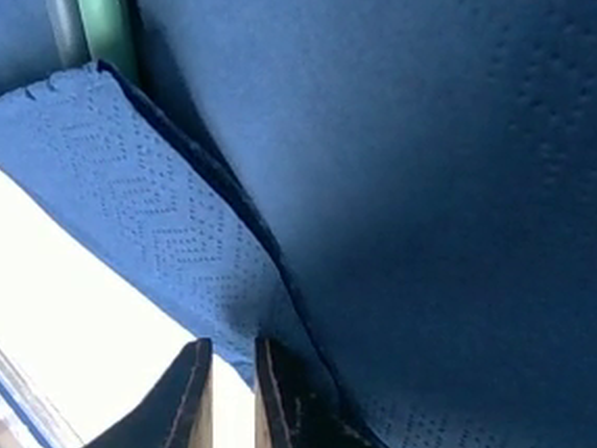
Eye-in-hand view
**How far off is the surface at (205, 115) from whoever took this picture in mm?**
128 mm

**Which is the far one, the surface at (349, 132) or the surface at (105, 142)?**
The surface at (105, 142)

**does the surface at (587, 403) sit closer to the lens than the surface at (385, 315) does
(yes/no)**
Yes

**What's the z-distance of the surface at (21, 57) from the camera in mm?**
163 mm

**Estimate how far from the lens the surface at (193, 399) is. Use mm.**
110 mm

